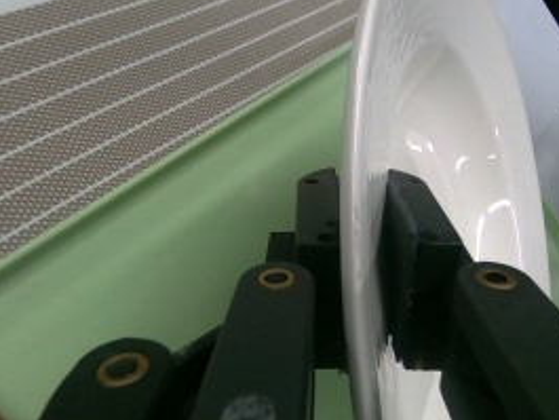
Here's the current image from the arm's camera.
1. Assess if the spot at [536, 298] is at a larger distance from the camera than the spot at [157, 93]. Answer yes or no.
No
2. Assess if the spot at [328, 351] is at a larger distance from the camera than the spot at [13, 271]. Answer yes or no.
No
3. Assess if the spot at [216, 191] is at a larger distance from the camera than the spot at [64, 254]. Answer yes or no.
Yes
4. What's the range from the camera to the spot at [220, 51], in centimetres?
23.3
